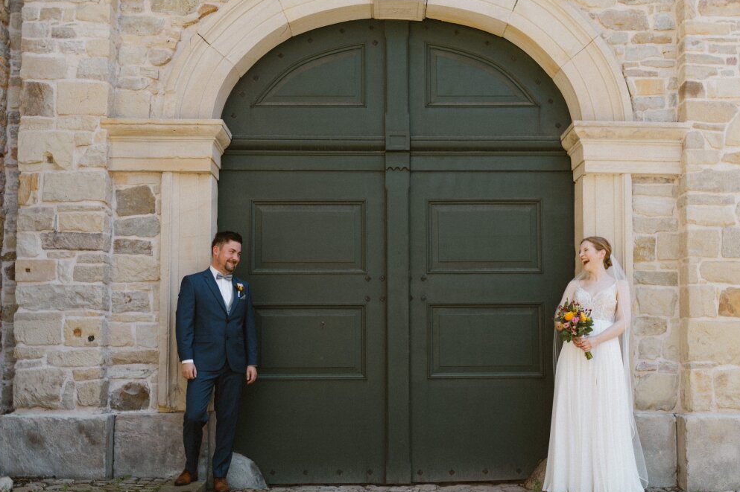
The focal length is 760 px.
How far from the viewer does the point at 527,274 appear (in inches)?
220

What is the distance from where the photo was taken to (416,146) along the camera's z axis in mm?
5649

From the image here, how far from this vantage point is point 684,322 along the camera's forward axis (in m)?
5.24

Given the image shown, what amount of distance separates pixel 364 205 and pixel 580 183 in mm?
1575

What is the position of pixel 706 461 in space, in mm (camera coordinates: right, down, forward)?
(2241, 1441, 5057)

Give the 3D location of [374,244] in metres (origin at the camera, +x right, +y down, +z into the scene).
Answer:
(0.03, -0.01, 5.60)

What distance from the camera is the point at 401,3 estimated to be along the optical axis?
553 cm

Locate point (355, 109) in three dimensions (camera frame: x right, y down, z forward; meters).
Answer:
(-0.11, -1.03, 5.70)

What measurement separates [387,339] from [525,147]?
176 cm

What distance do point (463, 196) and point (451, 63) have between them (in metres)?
1.03

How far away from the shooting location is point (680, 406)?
5258 millimetres

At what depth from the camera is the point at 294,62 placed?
5742mm

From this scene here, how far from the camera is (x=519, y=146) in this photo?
5.66 meters

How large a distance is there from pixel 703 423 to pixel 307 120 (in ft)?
11.4

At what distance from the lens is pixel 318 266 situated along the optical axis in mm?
5599

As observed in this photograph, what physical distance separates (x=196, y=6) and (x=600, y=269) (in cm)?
338

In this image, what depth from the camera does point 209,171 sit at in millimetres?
5340

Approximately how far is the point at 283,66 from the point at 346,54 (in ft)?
1.58
